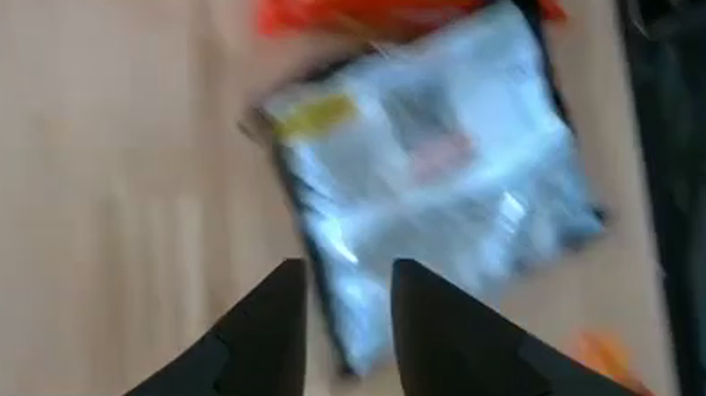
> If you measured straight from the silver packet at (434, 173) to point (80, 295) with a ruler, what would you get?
0.137 metres
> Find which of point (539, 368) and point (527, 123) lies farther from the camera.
point (527, 123)
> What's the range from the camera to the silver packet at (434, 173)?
0.220 metres
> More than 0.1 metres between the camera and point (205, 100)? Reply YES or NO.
YES
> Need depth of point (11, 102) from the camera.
0.197 metres
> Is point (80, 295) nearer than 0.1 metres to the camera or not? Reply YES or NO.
NO
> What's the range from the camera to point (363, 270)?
0.207 metres
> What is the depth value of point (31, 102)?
0.200 metres
